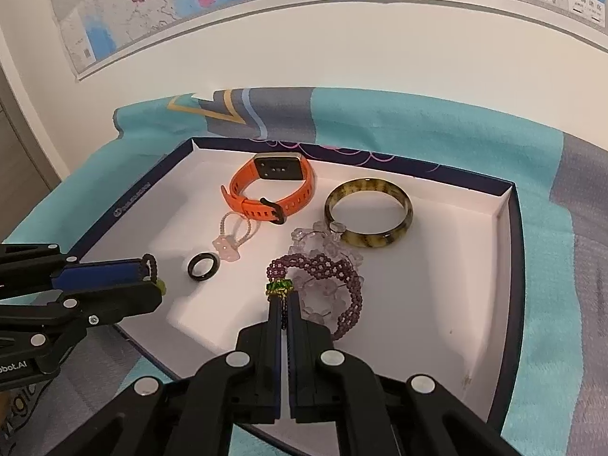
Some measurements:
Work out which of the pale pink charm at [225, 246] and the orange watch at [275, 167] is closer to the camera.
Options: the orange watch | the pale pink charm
the pale pink charm

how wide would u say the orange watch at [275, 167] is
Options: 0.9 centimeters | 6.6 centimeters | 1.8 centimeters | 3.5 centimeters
6.6 centimeters

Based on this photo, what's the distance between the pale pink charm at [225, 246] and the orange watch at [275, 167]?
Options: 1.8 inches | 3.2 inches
3.2 inches

